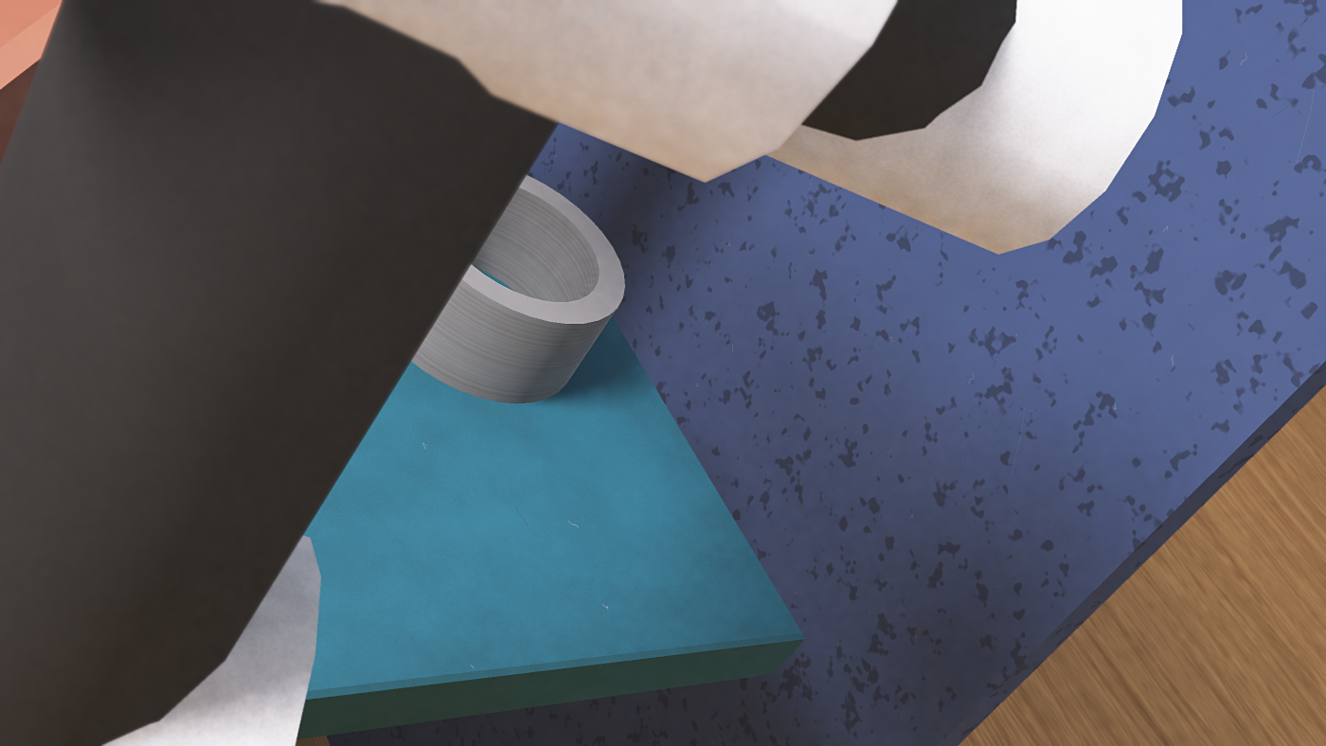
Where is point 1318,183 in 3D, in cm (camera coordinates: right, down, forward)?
(27.5, -8.0, 72.7)

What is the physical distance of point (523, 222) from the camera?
0.772 metres

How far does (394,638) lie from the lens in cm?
60.3

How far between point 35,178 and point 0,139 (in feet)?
0.961

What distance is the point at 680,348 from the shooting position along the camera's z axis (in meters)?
1.029

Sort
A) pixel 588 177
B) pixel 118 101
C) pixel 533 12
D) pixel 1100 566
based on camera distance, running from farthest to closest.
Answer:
pixel 588 177 → pixel 1100 566 → pixel 118 101 → pixel 533 12

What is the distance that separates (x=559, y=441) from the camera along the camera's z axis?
0.728 metres

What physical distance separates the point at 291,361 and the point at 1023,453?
0.613m

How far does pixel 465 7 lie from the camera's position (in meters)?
0.222

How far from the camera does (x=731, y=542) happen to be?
0.738 meters

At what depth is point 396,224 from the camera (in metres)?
0.260

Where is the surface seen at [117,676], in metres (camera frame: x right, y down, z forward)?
(-0.103, 0.057, 0.327)

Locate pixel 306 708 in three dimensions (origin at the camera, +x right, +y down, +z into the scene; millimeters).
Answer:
(-118, 111, 572)

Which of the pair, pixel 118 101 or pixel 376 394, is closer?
pixel 118 101

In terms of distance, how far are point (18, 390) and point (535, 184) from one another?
49.5 centimetres

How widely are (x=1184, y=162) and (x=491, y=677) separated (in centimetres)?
39.1

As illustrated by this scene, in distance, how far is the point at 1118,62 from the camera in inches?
17.09

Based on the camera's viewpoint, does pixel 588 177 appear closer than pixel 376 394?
No

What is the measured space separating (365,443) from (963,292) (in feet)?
1.117

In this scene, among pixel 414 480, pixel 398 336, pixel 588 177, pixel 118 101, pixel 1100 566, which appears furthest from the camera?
pixel 588 177

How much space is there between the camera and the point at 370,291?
270 mm

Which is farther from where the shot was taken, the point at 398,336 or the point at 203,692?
the point at 203,692

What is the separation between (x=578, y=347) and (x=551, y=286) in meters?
0.060
